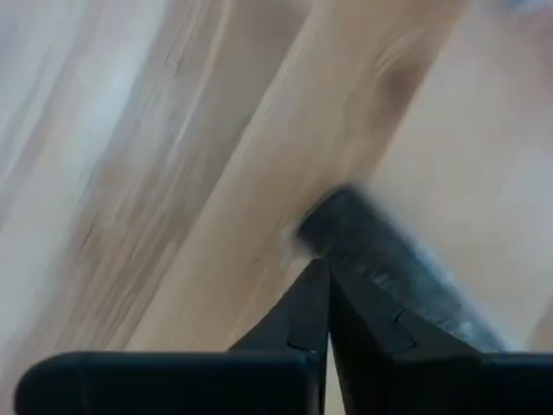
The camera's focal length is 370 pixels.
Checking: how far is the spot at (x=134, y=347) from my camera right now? 0.121 meters
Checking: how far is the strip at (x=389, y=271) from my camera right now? 0.128 meters
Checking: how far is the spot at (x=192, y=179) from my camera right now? 0.118 meters
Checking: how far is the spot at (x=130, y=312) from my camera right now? 0.120 meters
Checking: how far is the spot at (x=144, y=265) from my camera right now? 0.119 meters
